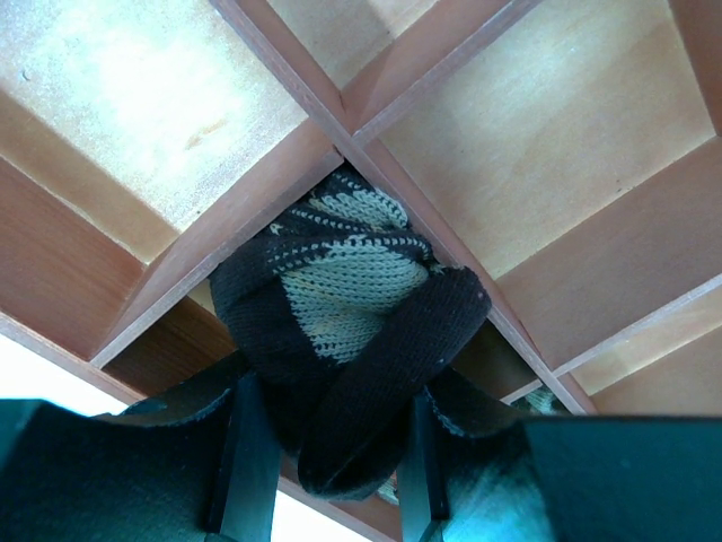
[request] If I drew a straight line from the socks seen at x=349, y=299 to pixel x=528, y=67, how long would it be, in centimeters?
[reply] 8.4 cm
[request] which of the wooden tray seen at x=540, y=147 and the socks seen at x=349, y=299 does the camera see from farther away
[reply] the wooden tray
[request] How far off is pixel x=91, y=247 from whoever took this picture, in centimeters?
[reply] 13.2 cm
[request] What's the distance from my viewpoint to pixel x=528, y=67, in centimeters?
[reply] 12.1 cm
[request] Can you tell if pixel x=531, y=24 is more than 20 cm away from the camera? Reply YES or NO.
[reply] NO
